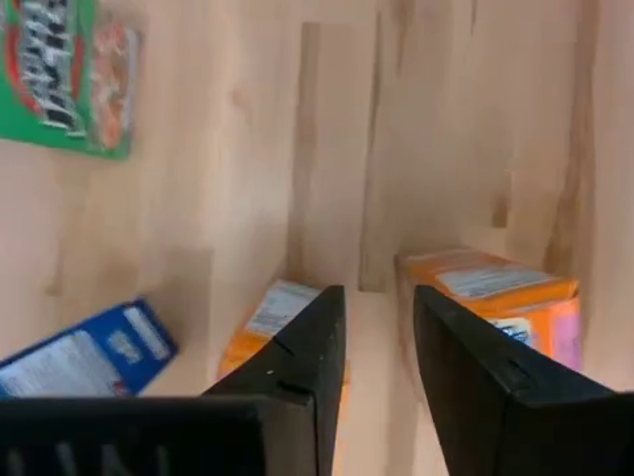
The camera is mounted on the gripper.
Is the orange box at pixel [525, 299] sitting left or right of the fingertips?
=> right
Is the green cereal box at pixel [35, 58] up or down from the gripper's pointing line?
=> up
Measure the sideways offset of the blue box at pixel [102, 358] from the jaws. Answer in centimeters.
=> 12.0 cm to the left
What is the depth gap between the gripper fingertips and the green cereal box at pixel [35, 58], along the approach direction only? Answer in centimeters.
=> 8.3 cm
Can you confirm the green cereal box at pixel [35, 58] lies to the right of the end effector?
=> no
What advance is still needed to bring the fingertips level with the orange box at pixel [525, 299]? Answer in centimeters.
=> 3.0 cm
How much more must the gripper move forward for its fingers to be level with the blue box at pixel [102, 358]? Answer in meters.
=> 0.062 m
